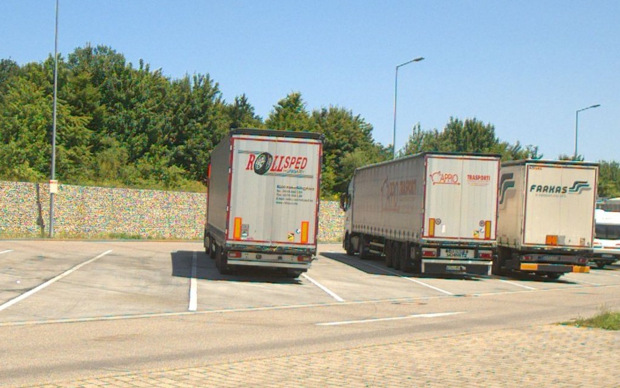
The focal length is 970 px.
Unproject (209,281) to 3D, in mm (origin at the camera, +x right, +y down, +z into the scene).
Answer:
(-2671, 2243, 25783)

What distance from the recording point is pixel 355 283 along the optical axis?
2814 cm

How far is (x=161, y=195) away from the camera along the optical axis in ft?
177

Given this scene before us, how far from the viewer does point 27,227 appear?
152ft

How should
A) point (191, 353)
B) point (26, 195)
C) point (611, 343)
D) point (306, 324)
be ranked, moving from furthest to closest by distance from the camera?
point (26, 195), point (306, 324), point (611, 343), point (191, 353)

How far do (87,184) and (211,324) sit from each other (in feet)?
122

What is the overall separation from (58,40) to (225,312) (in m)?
32.1

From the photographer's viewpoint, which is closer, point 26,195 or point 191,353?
point 191,353

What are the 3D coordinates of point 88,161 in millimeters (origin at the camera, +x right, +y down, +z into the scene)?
(-12242, -1752, 52957)

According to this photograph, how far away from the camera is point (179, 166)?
5923 cm

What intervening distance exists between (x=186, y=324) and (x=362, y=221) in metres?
28.1

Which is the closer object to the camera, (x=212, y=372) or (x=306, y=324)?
(x=212, y=372)

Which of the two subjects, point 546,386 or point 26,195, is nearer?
point 546,386

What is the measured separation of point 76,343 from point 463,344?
4991 mm

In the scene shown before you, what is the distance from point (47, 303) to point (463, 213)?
17.7m

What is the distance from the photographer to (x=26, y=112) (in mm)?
50243

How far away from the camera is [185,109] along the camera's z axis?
198 ft

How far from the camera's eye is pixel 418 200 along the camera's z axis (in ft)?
108

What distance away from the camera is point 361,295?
24208 millimetres

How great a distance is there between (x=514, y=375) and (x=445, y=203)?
2277cm

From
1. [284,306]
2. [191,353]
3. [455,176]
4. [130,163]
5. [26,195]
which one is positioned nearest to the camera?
[191,353]

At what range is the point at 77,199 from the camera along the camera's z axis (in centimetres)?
4913

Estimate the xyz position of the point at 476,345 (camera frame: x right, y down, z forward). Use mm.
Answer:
(2106, 1830, 12523)
